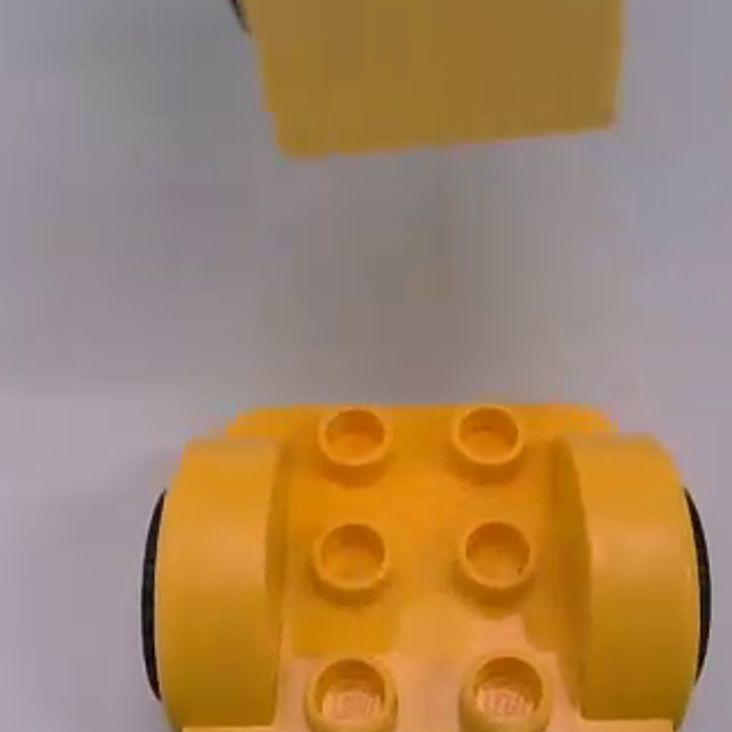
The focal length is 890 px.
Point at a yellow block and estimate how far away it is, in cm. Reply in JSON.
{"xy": [403, 37], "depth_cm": 8.4}
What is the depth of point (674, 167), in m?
0.173
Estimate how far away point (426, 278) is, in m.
0.155
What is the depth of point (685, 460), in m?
0.136
